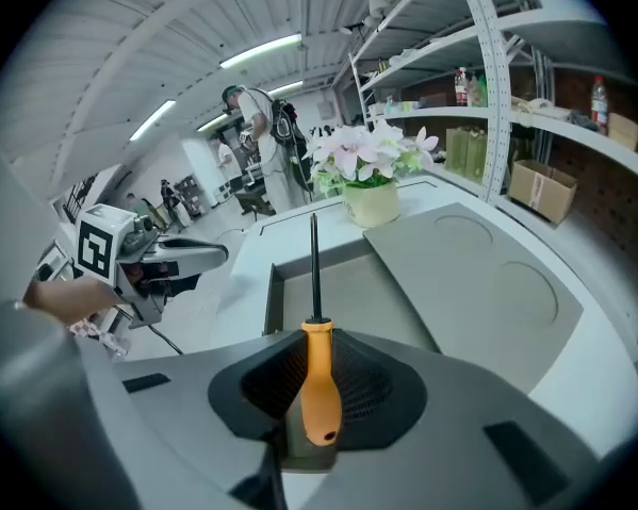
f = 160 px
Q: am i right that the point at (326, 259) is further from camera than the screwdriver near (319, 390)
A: yep
